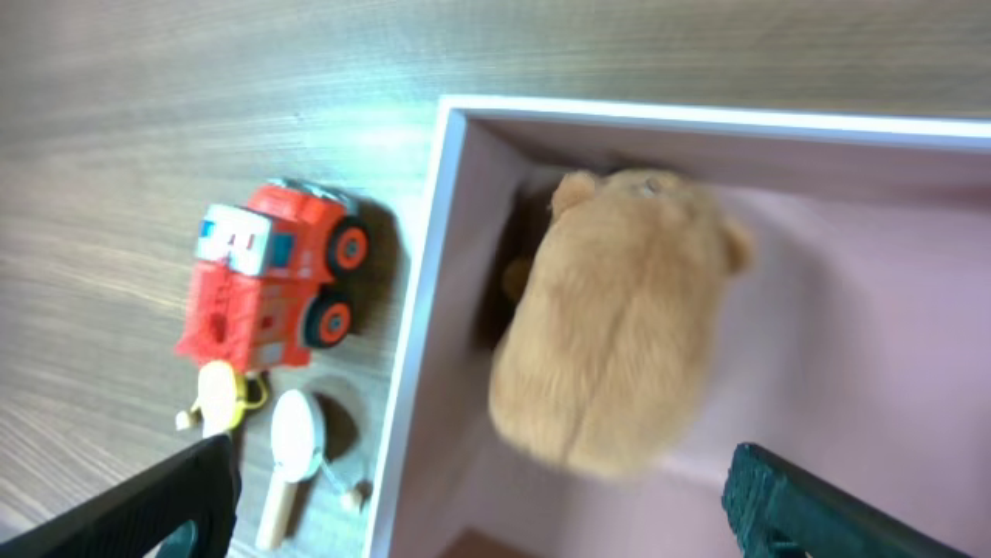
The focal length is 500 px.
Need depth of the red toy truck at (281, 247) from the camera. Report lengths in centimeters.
24.4 cm.
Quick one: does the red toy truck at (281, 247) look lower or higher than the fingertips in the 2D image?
Higher.
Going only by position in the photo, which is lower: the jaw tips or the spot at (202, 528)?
The spot at (202, 528).
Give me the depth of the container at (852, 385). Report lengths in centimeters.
19.8 cm.
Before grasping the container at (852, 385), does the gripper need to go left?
No.
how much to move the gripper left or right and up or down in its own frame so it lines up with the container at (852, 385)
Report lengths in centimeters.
14.4 cm right, 5.0 cm down.
